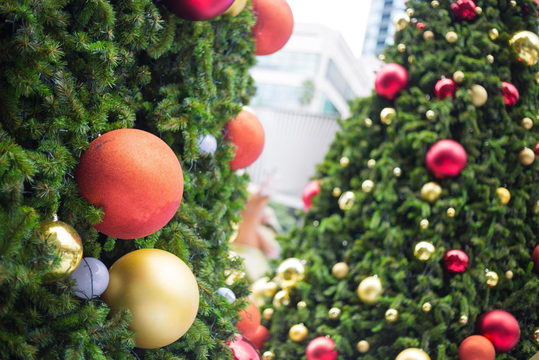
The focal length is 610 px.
how wide would u say the gold ornament ball @ (154, 295) is
In centimeters, please. -> 18
Before I do anything, I need to know how wide the red ornament ball @ (131, 182) is. In centimeters, please. -> 20
From where this photo was taken, how far away is the gold ornament ball @ (154, 295)? In centimeters, please. -> 112
depth of the red ornament ball @ (131, 182)
In centimeters, please. -> 108
